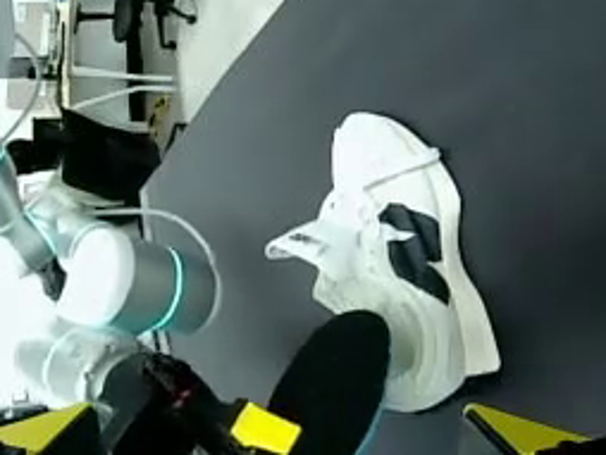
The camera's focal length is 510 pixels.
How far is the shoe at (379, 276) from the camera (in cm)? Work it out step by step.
True size ~ 14.0 cm
Opposite edges: (336, 311), (459, 213)
Apparent size = sqrt((459 - 336)**2 + (311 - 213)**2) = 157 px
Depth = focal length * true size / apparent size = 510 * 14.0 / 157 = 45.5 cm
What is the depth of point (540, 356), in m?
0.367
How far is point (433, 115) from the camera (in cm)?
46.1
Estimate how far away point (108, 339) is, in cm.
46.4
